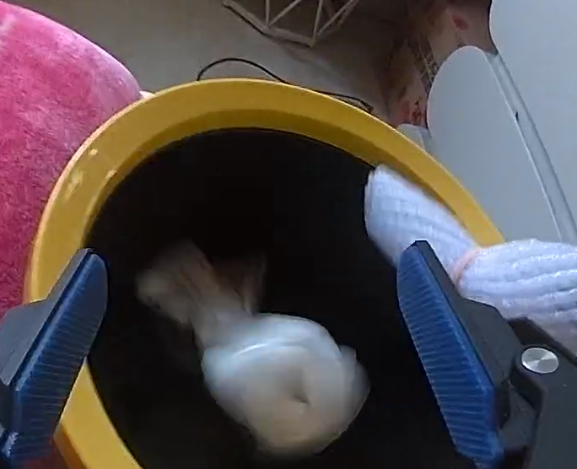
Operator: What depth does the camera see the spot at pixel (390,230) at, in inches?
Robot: about 12.3 in
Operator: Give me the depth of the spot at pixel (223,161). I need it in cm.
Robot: about 29.0 cm
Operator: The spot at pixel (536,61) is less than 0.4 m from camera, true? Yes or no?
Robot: no
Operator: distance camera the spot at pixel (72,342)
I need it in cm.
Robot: about 9.5 cm
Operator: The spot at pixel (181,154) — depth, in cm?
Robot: about 26.3 cm
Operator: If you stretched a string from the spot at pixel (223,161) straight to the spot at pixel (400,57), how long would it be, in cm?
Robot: about 104.0 cm
